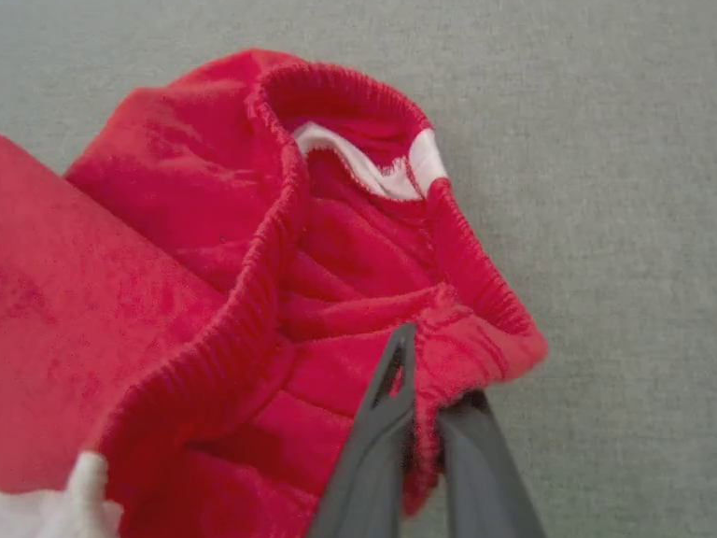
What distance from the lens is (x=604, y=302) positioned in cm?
13.9

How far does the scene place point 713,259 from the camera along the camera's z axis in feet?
0.452

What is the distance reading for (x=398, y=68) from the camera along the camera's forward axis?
0.209 meters

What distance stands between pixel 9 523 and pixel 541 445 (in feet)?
0.450

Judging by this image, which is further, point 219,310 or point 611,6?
point 611,6

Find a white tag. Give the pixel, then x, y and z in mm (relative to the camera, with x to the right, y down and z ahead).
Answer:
[366,168], at (3, -34, 159)

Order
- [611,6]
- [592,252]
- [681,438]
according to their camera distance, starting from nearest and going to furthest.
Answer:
[681,438], [592,252], [611,6]

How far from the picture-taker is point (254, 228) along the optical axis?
0.505 ft

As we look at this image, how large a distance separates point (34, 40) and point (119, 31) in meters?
0.059

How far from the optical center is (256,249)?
0.128m

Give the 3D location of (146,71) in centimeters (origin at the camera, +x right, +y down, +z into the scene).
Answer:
(-10.5, -9.8, 24.6)

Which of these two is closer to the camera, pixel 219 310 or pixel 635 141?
pixel 219 310

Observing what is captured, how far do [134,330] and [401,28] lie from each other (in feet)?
0.604

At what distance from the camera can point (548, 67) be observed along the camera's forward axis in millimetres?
193

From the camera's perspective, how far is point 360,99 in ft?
0.528

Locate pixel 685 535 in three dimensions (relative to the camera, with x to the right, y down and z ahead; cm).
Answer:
(8.6, 7.1, 10.7)

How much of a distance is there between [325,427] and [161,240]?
81mm

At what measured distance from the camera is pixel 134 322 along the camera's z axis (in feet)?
0.414
